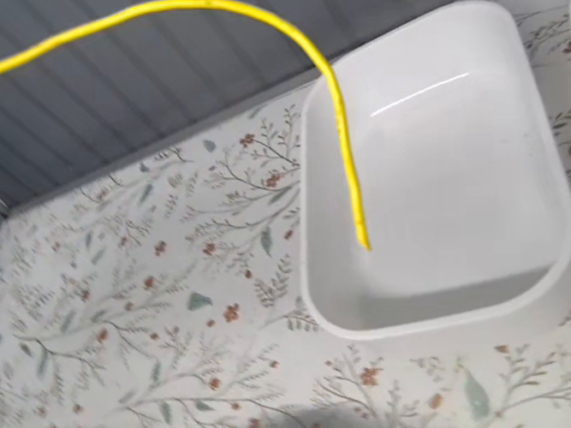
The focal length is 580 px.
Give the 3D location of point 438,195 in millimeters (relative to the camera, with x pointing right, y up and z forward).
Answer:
(108, 14, 469)

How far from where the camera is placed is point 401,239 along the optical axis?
0.466m

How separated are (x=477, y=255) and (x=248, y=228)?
213 mm

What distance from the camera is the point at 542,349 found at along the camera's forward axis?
382 mm

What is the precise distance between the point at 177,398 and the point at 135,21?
0.381m

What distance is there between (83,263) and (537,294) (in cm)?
52.3

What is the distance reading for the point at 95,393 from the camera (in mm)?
561

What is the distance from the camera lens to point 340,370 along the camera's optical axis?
44.0 cm

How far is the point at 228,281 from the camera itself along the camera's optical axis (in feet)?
1.782

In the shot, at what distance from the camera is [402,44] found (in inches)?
19.40

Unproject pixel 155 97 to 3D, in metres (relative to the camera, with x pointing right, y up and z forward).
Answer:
(-0.171, 0.141, 0.715)

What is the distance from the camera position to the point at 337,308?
1.364 feet

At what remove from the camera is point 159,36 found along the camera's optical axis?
63.5 cm

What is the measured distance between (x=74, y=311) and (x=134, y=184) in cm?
16.7

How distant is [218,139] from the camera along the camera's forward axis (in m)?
0.662

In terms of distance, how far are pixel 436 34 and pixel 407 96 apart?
5.5cm

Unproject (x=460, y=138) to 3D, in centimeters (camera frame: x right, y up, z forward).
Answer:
(12.8, 5.6, 48.4)
